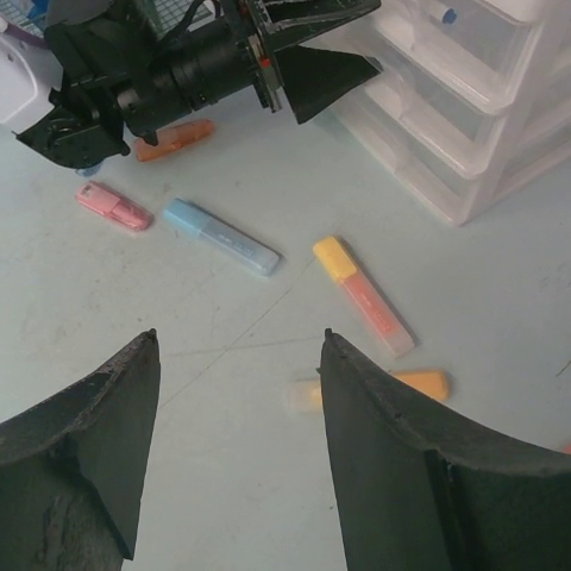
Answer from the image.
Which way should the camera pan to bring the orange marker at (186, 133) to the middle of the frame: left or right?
left

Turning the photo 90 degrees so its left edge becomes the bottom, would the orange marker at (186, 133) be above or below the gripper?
below

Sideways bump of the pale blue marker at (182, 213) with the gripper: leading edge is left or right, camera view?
left

